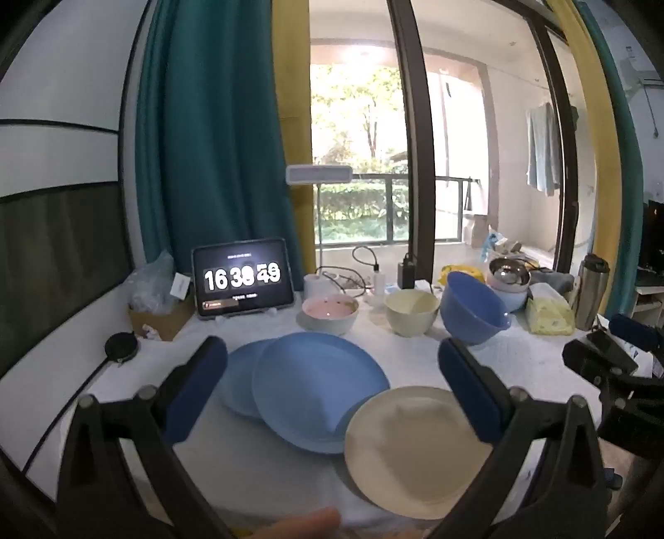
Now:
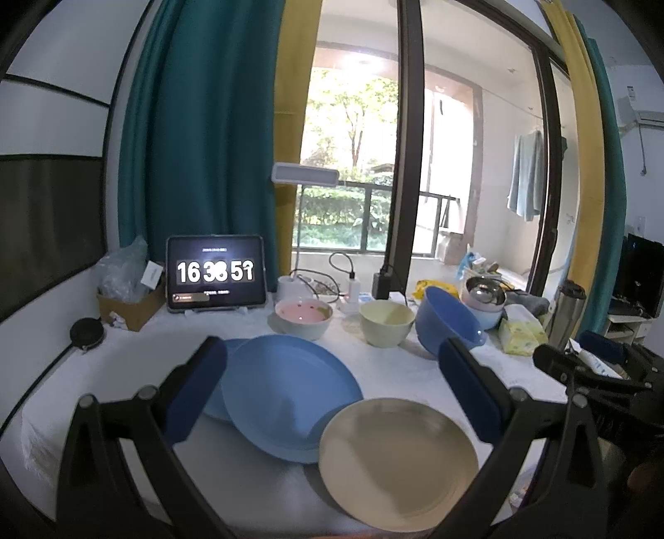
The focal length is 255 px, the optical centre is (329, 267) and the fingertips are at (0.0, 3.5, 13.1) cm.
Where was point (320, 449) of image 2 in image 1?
[346, 441]
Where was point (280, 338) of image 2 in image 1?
[306, 335]
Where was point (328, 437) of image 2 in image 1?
[354, 428]
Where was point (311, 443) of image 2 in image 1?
[339, 434]
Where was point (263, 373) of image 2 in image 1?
[292, 370]
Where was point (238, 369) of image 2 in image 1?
[267, 369]
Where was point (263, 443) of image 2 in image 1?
[292, 437]
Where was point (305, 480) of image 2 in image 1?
[334, 471]
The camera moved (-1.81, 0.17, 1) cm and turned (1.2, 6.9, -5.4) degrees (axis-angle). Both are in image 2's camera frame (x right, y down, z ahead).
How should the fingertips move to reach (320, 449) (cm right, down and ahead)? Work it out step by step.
Same point in image 1: (346, 441)
Lens distortion: too large to triangulate
Depth ≈ 21.5 cm
Right of the camera ≈ -1.0 cm
Down from the camera ≈ 18.9 cm
Offset = (right, down, depth) − fingertips = (-1.0, 18.9, 21.5) − (0.0, 3.5, 13.1) = (-1.0, 15.4, 8.4) cm
Would closing now pinch that exact spot? no
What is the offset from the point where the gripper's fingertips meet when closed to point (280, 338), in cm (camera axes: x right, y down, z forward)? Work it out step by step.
Same point in image 1: (306, 335)
Lens distortion: too large to triangulate
Depth ≈ 36.5 cm
Right of the camera ≈ -7.4 cm
Down from the camera ≈ 10.5 cm
Offset = (right, down, depth) − fingertips = (-7.4, 10.5, 36.5) − (0.0, 3.5, 13.1) = (-7.4, 7.0, 23.4) cm
Would closing now pinch that exact spot? no
